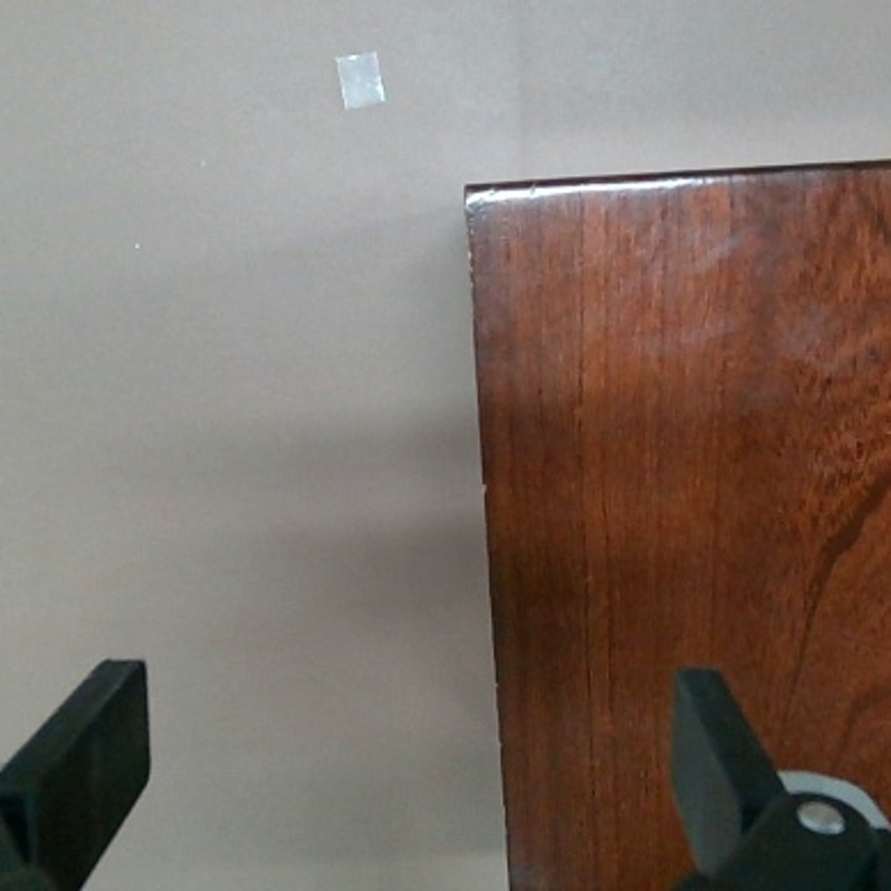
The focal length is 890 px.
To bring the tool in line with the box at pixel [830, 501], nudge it right.
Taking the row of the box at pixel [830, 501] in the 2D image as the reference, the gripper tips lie below it.
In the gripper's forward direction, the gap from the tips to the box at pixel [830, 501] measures 17.1 cm.
